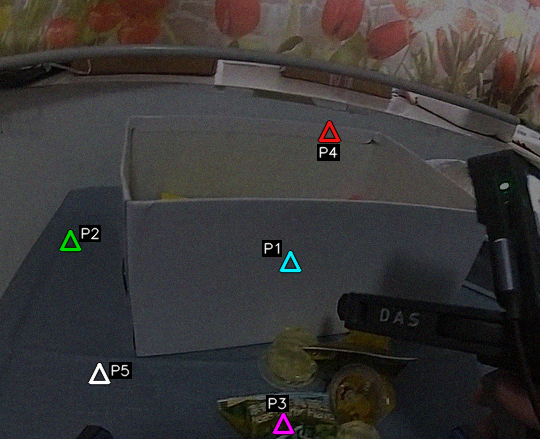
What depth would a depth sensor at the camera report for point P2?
It's 0.378 m away.

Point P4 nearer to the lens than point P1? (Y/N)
N

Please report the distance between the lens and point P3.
Approximately 0.199 m.

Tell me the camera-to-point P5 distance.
About 0.239 m.

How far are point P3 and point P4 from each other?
I'd say 0.334 m.

